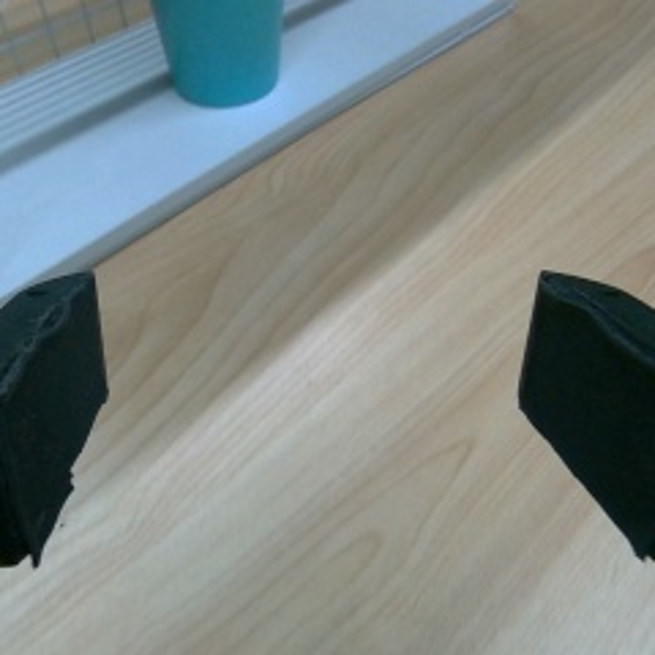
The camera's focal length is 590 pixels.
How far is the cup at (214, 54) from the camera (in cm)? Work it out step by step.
Real size ≈ 5.9 cm
Endpoints: (167, 54), (279, 54)
Apparent size = 279 - 167 = 112 px
Depth = focal length * real size / apparent size = 590 * 5.9 / 112 = 31.1 cm
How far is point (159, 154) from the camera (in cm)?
30.1
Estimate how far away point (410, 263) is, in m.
0.26
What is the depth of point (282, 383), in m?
0.22
